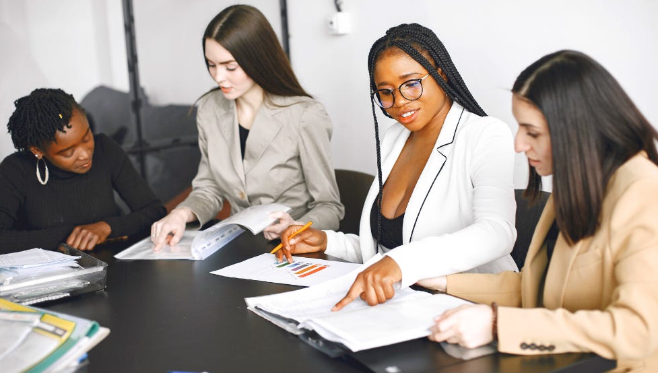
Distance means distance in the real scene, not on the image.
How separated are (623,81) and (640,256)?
4.10 ft

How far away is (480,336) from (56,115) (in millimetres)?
1642

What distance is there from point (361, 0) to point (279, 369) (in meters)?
2.44

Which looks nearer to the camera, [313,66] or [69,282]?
[69,282]

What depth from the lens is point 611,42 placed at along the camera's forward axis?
2.12 metres

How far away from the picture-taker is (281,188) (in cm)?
243

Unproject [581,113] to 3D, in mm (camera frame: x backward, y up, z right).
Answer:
(-1111, 128, 441)

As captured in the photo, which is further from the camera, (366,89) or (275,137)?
(366,89)

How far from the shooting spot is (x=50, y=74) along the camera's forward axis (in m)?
3.54

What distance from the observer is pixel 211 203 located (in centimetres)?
240

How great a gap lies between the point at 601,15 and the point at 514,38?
349 mm

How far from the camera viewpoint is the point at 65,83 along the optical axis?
142 inches

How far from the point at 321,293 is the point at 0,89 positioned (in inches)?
109

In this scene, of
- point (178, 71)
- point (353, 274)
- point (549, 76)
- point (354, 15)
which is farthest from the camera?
point (178, 71)

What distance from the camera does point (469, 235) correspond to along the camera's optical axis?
4.87 feet

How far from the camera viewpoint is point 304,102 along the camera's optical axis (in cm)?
246

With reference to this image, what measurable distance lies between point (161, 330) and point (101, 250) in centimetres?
83

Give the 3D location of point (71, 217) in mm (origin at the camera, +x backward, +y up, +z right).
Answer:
(-2319, -114, -936)

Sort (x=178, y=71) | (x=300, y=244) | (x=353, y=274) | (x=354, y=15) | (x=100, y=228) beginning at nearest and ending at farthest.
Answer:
(x=353, y=274)
(x=300, y=244)
(x=100, y=228)
(x=354, y=15)
(x=178, y=71)

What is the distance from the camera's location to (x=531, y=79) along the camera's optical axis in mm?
1173

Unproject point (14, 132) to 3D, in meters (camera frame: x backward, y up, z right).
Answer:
(-2.18, 0.18, -1.08)

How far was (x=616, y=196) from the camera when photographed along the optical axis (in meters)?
1.12

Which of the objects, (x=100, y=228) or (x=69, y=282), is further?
(x=100, y=228)
